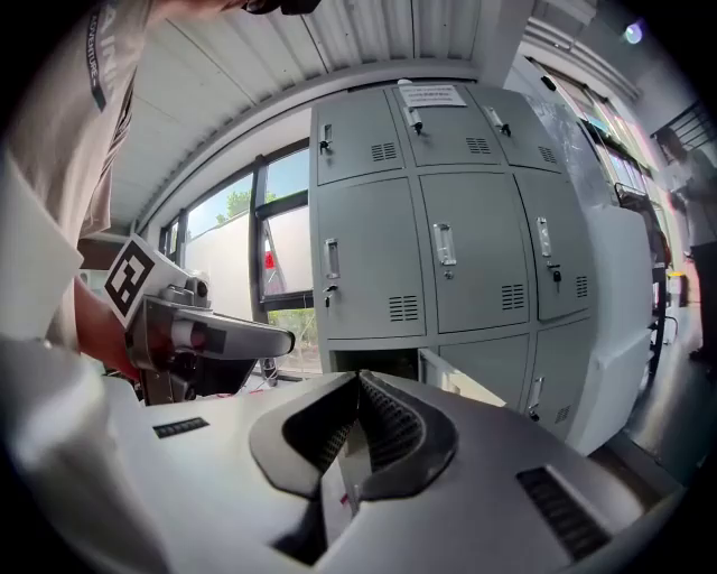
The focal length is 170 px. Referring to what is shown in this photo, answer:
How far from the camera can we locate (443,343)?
0.38 metres

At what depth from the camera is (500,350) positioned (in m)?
0.35

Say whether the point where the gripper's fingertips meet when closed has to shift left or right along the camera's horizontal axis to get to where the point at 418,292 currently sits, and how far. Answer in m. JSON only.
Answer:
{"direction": "right", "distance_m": 0.148}

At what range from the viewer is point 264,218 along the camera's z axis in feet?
4.51

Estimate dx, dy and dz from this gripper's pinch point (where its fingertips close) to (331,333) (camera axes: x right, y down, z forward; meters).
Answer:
(-0.072, 0.075, 0.337)

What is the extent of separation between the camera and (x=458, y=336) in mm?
375

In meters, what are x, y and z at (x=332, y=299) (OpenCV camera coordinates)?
(-0.075, 0.037, 0.444)

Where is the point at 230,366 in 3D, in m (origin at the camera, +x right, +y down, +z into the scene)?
(-0.126, 0.077, 0.131)

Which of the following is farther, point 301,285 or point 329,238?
point 301,285

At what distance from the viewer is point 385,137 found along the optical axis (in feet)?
1.37

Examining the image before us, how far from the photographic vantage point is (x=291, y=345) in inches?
5.77

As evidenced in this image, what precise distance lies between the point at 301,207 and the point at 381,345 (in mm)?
1335

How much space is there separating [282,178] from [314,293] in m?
1.52

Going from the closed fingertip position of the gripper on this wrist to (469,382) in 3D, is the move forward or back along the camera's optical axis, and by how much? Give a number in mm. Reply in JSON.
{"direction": "forward", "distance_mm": 108}

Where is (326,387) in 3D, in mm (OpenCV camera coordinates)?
(-19, 56, 84)

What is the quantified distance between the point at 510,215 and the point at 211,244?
2.49 meters

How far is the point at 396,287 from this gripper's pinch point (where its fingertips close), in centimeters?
32.3

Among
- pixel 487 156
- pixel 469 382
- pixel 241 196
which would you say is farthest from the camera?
pixel 241 196

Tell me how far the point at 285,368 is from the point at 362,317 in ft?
4.21

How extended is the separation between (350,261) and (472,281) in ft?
1.02

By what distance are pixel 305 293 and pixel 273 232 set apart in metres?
0.66

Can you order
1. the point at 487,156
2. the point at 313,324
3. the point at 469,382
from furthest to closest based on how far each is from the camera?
1. the point at 313,324
2. the point at 487,156
3. the point at 469,382

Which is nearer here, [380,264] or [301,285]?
[380,264]

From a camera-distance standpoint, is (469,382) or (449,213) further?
(449,213)

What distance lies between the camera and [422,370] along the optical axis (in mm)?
388

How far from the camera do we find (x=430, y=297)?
39.3 cm

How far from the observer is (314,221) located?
45.9 centimetres
